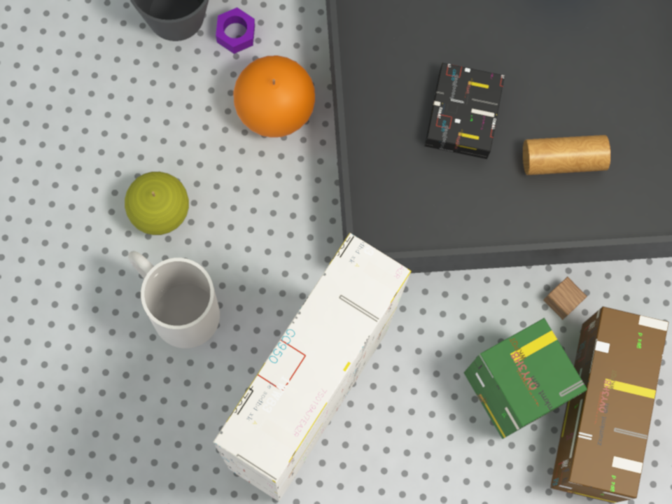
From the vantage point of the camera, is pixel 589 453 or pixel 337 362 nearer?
pixel 337 362

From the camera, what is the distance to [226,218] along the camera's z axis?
1.422 metres

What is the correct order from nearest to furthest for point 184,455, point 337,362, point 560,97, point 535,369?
1. point 337,362
2. point 535,369
3. point 184,455
4. point 560,97

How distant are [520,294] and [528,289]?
1.0 cm

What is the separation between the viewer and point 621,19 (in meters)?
1.482

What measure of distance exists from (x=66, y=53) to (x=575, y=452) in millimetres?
660

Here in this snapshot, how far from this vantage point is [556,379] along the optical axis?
1270mm

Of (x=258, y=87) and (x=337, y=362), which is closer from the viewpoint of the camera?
(x=337, y=362)

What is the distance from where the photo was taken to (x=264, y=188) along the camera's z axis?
4.694 feet

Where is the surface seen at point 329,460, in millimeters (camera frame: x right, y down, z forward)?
(-7, 205, 1371)

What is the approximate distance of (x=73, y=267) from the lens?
4.612ft

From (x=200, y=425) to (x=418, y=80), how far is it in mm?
423

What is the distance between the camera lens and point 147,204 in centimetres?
136.3

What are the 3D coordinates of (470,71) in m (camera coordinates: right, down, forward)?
(0.139, -0.186, 1.433)

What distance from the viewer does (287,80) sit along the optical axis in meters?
1.379

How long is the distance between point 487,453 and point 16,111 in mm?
594

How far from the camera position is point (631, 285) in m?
1.420
